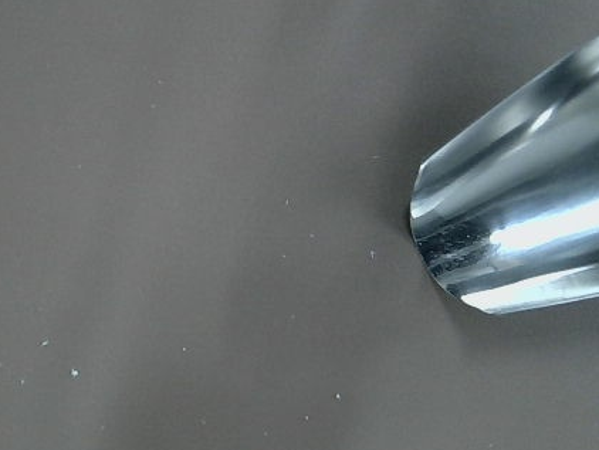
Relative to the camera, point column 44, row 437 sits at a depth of 28.8 cm.
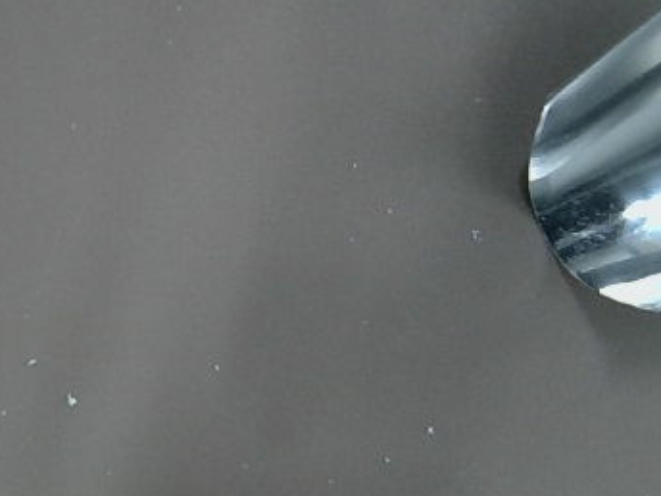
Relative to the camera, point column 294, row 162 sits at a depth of 29.7 cm.
